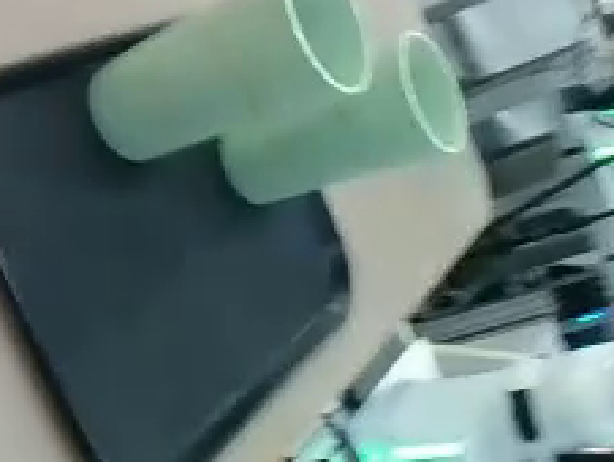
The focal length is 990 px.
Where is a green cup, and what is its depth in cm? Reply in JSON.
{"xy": [273, 52], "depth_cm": 51.4}
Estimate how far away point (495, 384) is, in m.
1.05
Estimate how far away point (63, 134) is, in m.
0.56
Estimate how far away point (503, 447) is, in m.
1.04
